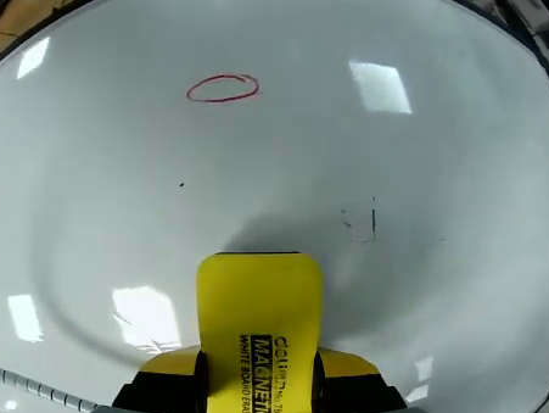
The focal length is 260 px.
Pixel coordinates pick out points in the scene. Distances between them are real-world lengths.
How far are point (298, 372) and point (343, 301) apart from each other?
59 millimetres

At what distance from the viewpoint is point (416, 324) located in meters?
0.133

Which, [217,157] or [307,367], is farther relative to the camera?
[217,157]

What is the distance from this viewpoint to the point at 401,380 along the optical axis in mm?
128

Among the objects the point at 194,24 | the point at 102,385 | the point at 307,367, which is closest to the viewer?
the point at 307,367

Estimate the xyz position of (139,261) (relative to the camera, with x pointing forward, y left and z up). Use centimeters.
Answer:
(12.5, 7.4, -2.9)

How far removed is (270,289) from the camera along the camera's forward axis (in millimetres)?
87

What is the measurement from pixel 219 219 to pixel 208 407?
0.090 meters

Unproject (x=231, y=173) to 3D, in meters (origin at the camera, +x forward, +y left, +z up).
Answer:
(0.133, 0.022, 0.018)

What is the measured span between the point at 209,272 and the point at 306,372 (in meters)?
0.052

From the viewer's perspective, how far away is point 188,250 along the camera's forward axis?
0.128 m

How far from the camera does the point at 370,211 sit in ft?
0.449

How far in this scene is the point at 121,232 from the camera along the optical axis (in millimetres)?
126

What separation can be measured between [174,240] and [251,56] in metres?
0.120

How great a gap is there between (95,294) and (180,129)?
0.110m

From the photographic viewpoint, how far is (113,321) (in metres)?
0.120

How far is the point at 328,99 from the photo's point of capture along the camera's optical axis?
14.2 centimetres

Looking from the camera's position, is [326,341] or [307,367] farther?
[326,341]

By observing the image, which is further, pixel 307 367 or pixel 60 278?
pixel 60 278

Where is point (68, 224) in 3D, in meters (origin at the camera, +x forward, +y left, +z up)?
(0.123, 0.129, -0.007)

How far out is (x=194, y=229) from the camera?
129 mm

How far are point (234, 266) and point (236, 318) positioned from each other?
1.9 centimetres

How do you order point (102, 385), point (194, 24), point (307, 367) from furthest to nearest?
point (194, 24) → point (102, 385) → point (307, 367)
